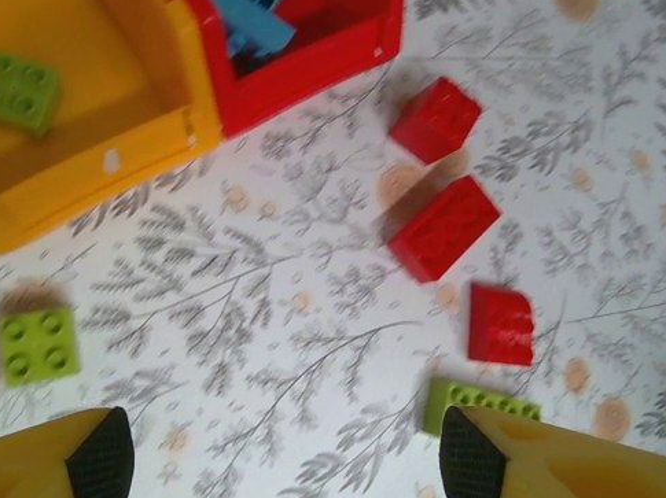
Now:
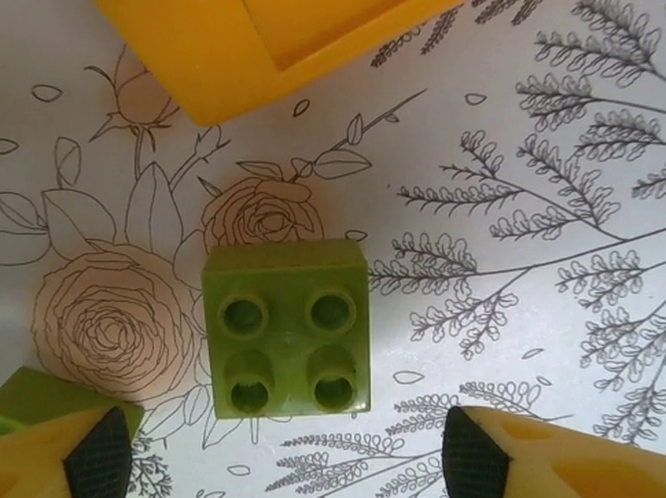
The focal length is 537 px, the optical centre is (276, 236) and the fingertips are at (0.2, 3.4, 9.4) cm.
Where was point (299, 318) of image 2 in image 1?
[39, 332]
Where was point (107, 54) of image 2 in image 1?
out of view
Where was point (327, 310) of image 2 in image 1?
[51, 326]
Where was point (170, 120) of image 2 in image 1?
out of view
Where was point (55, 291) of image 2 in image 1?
out of view
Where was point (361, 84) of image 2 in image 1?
[69, 243]
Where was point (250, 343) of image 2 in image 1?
[18, 347]
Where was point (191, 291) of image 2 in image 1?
out of view
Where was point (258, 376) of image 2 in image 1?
[23, 359]
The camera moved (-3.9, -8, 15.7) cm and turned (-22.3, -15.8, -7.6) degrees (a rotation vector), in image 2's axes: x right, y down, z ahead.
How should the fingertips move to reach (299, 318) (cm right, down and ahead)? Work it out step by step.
Match in image 1: (39, 332)
Lens distortion: small
With the camera's turn undone = (39, 332) rotated by (22.3, 15.8, 7.6) degrees = (203, 99)
Parallax in y = 99 − 318 = -219 px
Pixels from centre = 99 − 236 = -137 px
Depth = (focal length × move down − pixels from centre × move ahead) / parallax = (537 × (-8) − (-137) × 15.7) / (-219) = (-4296 − (-2150.9)) / (-219) = -2145.1 / (-219) = 9.8 cm
Right of the camera = (x − centre x) × depth / focal length = (299 − 276) × 9.8 / 537 = 0.4 cm
Down from the camera = (y − centre y) × depth / focal length = (318 − 236) × 9.8 / 537 = 1.5 cm
From the fingertips = (right, down, depth) − fingertips = (0.4, 1.5, 9.8) − (0.2, 3.4, 9.4) = (0.2, -1.9, 0.4) cm
Would closing now pinch that exact spot? maybe
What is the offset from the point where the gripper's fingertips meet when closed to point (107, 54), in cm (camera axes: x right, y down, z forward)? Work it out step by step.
Match in image 1: out of view, so can't triangulate
Depth by eye ≈ 10.9 cm
Right of the camera = (x − centre x) × depth / focal length = (107 − 276) × 10.9 / 537 = -3.4 cm
Down from the camera = (y − centre y) × depth / focal length = (54 − 236) × 10.9 / 537 = -3.7 cm
From the fingertips = (right, down, depth) − fingertips = (-3.4, -3.7, 10.9) − (0.2, 3.4, 9.4) = (-3.6, -7.1, 1.5) cm
Would closing now pinch that exact spot? no
